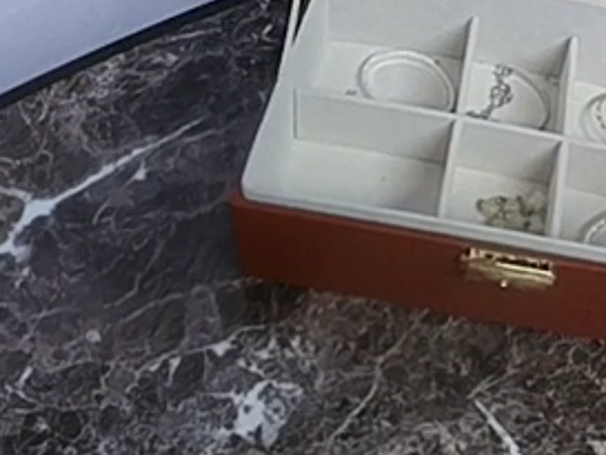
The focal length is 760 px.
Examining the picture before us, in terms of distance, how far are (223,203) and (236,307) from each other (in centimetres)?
6.1

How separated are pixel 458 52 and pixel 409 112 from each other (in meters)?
0.08

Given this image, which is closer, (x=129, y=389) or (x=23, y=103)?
(x=129, y=389)

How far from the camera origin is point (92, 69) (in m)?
0.44

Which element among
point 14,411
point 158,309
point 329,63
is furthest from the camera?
point 329,63

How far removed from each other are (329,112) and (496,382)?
15.5 cm

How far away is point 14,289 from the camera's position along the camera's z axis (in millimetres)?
356

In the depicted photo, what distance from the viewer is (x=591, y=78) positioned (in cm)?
41.3

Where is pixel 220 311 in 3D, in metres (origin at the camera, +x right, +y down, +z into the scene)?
(-0.038, 0.038, 0.346)

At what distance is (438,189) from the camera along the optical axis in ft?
1.22

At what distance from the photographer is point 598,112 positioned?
0.40m

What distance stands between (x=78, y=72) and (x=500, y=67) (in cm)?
25.0

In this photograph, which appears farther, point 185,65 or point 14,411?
point 185,65

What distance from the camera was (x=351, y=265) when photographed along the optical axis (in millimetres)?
327

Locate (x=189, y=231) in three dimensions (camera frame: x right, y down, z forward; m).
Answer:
(-0.056, 0.002, 0.372)

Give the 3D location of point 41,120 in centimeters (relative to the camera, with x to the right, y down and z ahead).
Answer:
(-15.1, -6.2, 42.0)

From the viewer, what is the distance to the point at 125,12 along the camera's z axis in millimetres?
465

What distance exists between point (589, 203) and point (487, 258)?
0.354ft

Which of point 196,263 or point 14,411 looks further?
point 196,263

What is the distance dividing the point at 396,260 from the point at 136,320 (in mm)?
123

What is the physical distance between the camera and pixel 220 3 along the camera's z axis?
479mm

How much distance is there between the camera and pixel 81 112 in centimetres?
42.4

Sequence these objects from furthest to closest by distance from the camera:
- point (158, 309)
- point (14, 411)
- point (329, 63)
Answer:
point (329, 63), point (158, 309), point (14, 411)
